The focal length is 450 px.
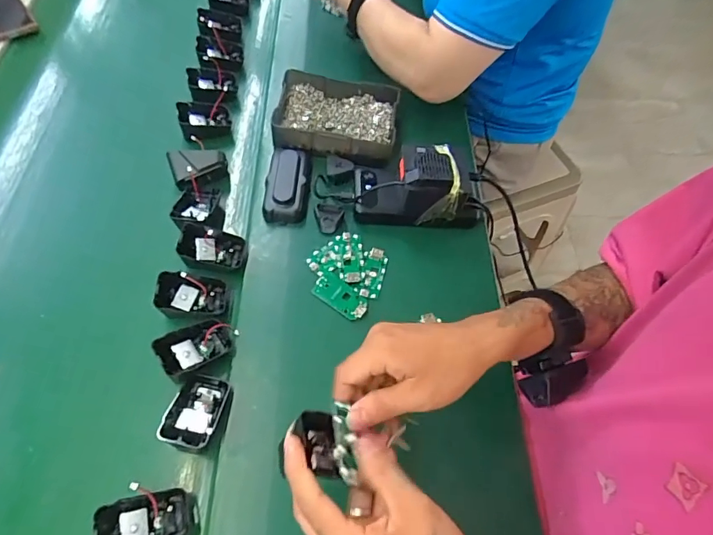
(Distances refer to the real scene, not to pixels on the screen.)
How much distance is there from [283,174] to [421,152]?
0.170 metres

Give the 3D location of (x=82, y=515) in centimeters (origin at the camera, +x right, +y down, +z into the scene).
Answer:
(-37.9, 34.3, 61.8)

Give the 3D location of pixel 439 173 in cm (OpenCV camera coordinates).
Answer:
(9.4, -10.6, 50.2)

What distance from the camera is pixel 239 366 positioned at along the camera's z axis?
45.7 centimetres

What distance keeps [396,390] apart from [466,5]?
0.473m

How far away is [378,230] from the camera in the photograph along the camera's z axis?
55.4cm

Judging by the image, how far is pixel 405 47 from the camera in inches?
23.75

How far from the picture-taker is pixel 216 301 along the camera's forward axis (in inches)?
18.99

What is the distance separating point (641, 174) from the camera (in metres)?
1.772

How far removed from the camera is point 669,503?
0.257m

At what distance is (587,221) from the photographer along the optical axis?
1429 mm

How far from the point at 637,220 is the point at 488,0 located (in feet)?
1.059

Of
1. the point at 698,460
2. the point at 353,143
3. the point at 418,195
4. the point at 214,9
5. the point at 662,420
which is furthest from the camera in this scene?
the point at 214,9

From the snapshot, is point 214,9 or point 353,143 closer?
point 353,143

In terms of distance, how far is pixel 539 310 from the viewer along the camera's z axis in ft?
1.248

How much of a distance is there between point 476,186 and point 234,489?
1.394ft

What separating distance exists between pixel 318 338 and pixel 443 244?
0.200 m

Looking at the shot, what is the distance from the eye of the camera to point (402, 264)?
0.534 m

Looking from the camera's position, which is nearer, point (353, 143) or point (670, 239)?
point (670, 239)

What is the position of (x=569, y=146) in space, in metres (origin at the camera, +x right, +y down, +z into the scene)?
(0.858, -0.489, 1.804)

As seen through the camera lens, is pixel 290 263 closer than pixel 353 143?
Yes

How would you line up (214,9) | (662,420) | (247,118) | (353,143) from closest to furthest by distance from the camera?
(662,420) → (353,143) → (247,118) → (214,9)

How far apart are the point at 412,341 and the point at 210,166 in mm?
353
